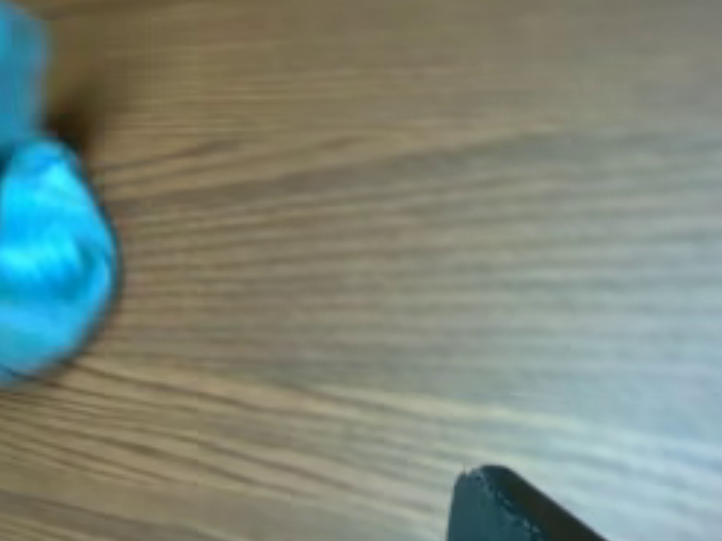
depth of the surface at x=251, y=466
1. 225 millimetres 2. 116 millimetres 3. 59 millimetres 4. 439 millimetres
4.
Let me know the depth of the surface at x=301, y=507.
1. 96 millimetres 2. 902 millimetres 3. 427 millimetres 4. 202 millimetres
3.
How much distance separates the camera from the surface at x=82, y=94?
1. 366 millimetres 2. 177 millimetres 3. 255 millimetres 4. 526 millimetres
4.
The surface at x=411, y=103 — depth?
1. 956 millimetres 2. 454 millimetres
2.
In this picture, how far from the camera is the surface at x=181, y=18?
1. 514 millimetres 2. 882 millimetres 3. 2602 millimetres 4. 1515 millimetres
1.
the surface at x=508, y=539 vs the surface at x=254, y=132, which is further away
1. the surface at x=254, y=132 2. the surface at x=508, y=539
1.
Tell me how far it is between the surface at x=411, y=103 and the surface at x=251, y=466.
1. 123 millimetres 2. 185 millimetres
2.
